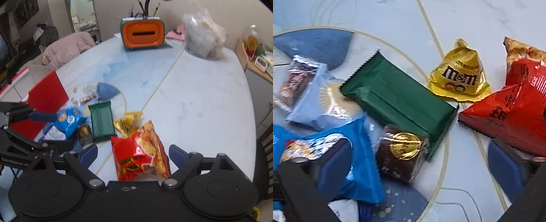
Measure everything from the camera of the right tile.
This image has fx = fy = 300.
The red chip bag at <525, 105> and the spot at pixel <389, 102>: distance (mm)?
103 mm
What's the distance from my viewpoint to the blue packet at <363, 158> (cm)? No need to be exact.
20 cm
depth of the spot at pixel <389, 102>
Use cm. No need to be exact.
24 cm
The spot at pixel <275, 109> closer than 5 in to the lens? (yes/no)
no
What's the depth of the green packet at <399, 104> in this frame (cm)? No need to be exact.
24 cm
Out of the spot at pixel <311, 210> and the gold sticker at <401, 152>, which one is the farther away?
the gold sticker at <401, 152>
